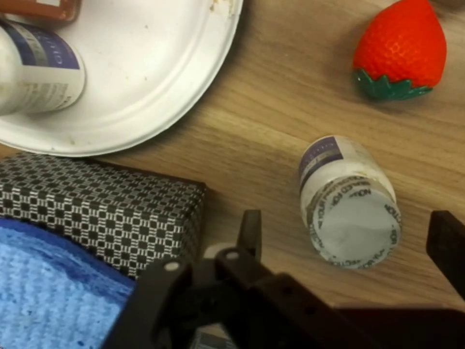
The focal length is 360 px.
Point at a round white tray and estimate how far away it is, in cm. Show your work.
Position in the image: (152, 44)
Edge pixels: (66, 26), (170, 126)
Size in pixels = sqrt((170 - 66)**2 + (126 - 26)**2) = 144 px
True size ~ 8.3 cm
Distance from the camera = focal length * true size / size in pixels = 360 * 8.3 / 144 = 20.8 cm
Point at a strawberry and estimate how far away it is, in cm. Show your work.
Position in the image: (400, 56)
Edge pixels: (356, 49), (446, 49)
Size in pixels = 446 - 356 = 90 px
True size ~ 4.4 cm
Distance from the camera = focal length * true size / size in pixels = 360 * 4.4 / 90 = 17.6 cm
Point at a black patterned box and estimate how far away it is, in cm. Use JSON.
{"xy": [122, 210], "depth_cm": 17.9}
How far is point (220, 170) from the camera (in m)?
0.234
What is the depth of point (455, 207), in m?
0.237
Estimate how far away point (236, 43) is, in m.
0.208
